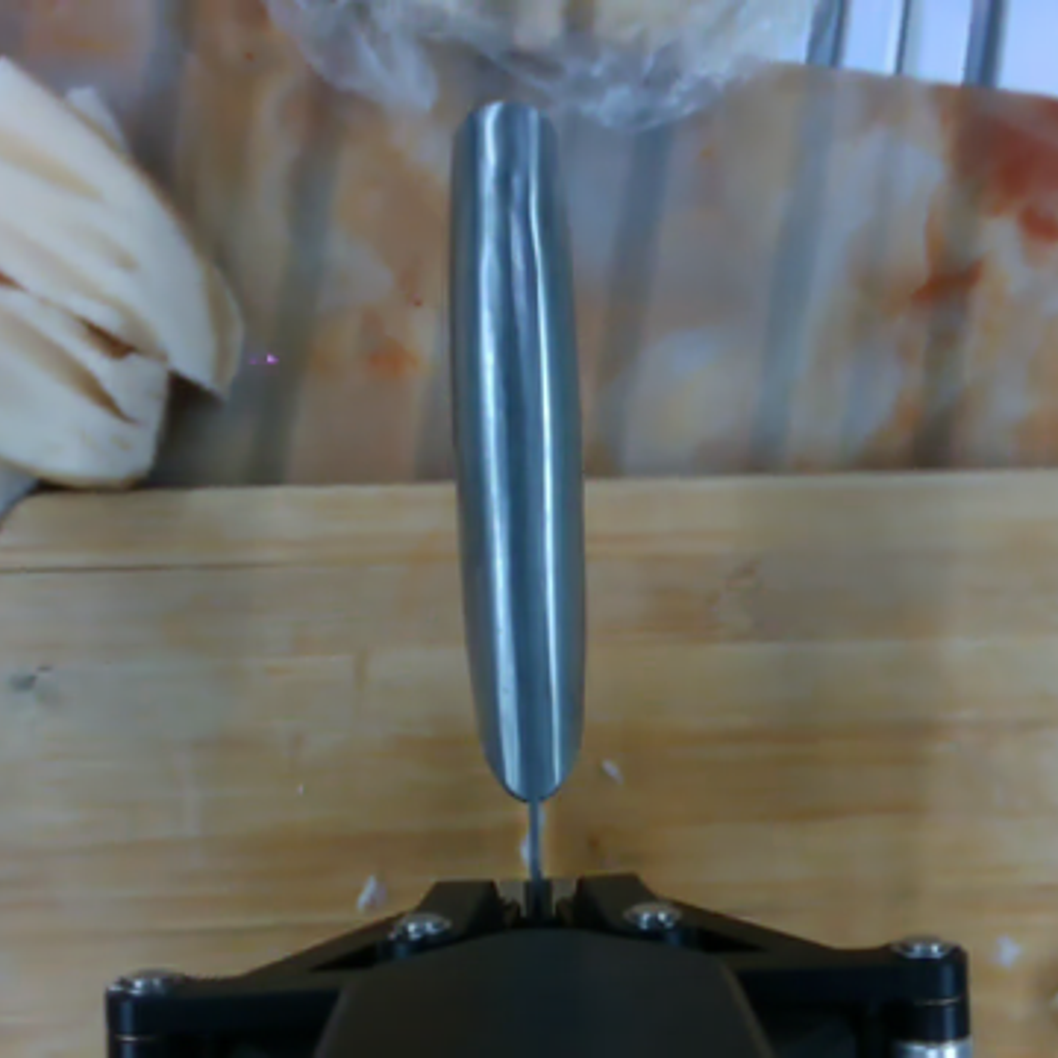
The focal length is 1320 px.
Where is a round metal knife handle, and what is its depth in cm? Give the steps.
Position in the image: (515, 318)
Edges: (503, 103), (534, 799)
Apparent size = sqrt((534 - 503)^2 + (799 - 103)^2) = 697 px
True size ≈ 8.6 cm
Depth = focal length * true size / apparent size = 1320 * 8.6 / 697 = 16.3 cm
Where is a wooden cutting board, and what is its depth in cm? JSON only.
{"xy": [971, 689], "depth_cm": 30.9}
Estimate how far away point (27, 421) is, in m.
0.283
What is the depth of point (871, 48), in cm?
34.0
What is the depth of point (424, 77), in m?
0.325
